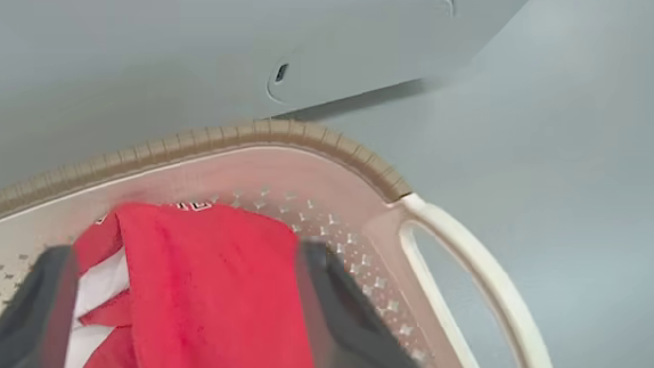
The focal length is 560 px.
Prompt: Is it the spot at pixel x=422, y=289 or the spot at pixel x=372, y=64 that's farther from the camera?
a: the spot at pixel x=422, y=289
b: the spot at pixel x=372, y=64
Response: b

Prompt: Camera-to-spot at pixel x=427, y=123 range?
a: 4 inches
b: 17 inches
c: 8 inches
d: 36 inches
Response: b

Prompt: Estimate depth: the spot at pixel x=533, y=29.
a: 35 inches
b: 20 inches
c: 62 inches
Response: b

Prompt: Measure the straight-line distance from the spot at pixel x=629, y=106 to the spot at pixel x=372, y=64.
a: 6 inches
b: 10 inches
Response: b

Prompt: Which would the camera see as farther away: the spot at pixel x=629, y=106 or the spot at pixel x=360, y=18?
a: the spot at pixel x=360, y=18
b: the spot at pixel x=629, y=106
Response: b

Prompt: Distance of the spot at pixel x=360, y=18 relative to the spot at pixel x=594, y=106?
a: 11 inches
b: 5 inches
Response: a

